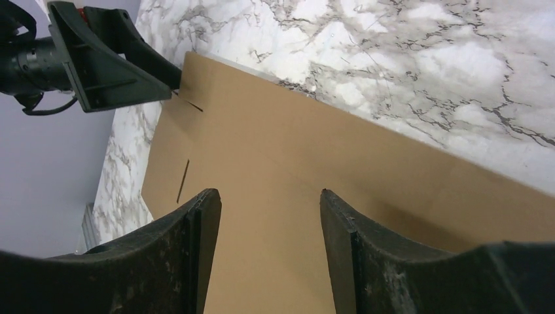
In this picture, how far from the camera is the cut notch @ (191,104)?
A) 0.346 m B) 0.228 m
A)
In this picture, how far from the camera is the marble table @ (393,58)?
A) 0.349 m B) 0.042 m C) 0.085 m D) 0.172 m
D)
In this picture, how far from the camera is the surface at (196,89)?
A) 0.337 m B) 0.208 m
A)
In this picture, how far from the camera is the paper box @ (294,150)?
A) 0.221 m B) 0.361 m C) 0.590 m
A)
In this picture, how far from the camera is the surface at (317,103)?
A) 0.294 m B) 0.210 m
B)
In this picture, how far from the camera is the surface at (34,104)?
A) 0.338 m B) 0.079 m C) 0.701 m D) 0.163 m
A)
